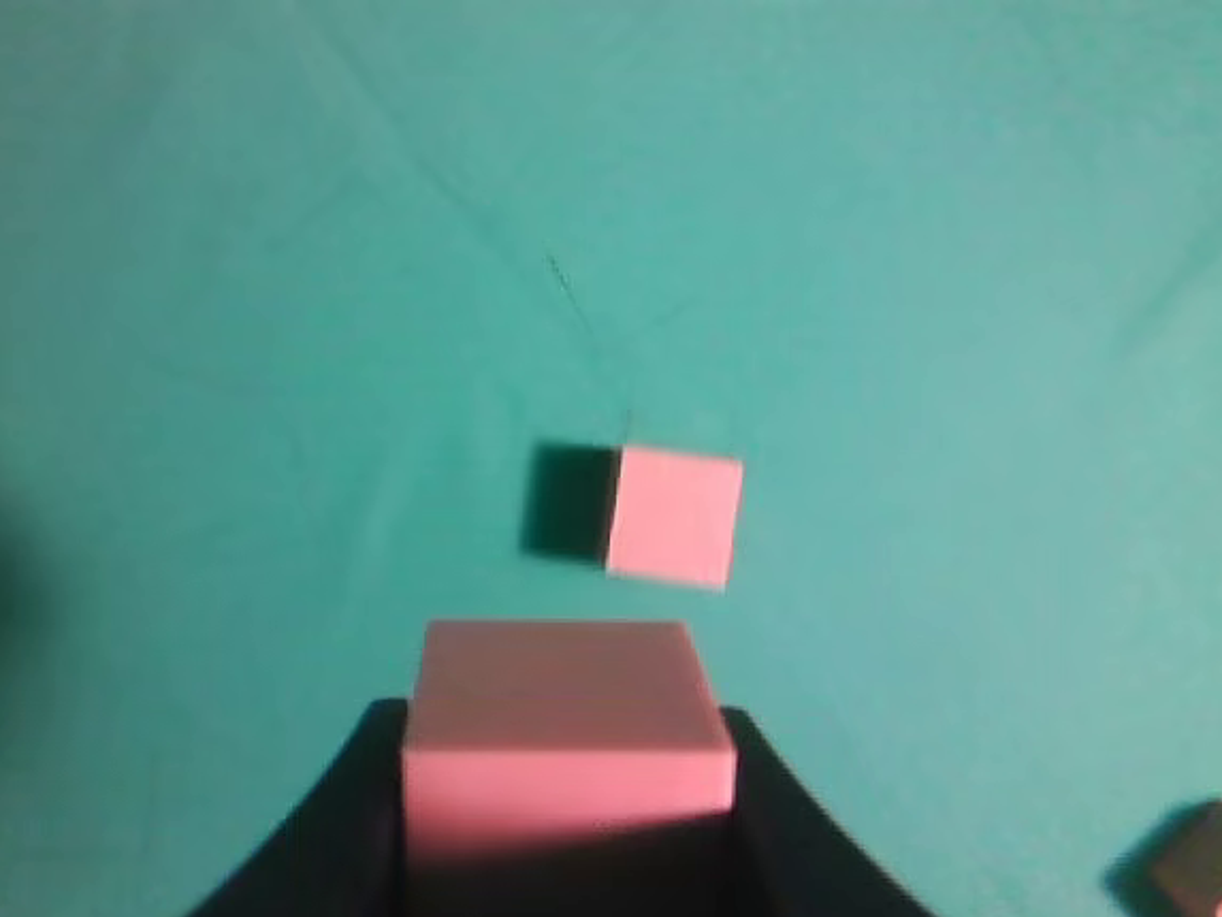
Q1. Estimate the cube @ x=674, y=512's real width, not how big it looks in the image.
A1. 3.1 cm

